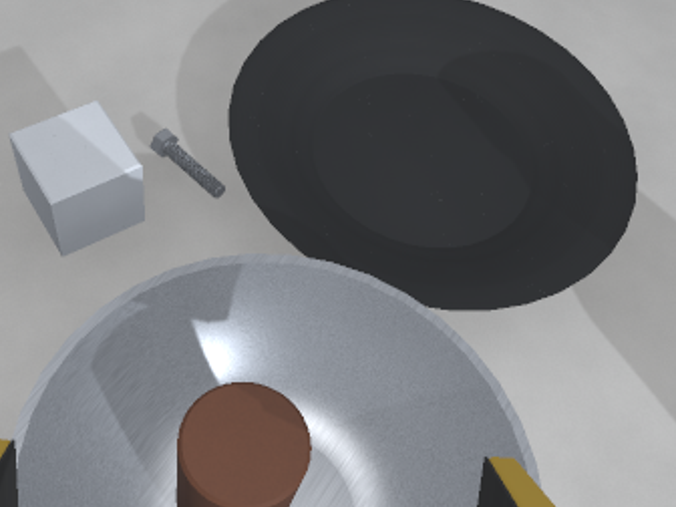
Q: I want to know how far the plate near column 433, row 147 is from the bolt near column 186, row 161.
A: About 9.6 centimetres.
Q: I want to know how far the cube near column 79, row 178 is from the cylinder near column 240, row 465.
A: About 11.4 centimetres.
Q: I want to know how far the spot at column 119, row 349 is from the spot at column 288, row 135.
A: About 11.5 centimetres.
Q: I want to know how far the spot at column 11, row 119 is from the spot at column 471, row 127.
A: About 17.9 centimetres.
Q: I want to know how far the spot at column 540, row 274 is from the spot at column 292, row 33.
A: About 13.4 centimetres.
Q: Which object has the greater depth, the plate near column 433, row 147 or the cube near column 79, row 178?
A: The plate.
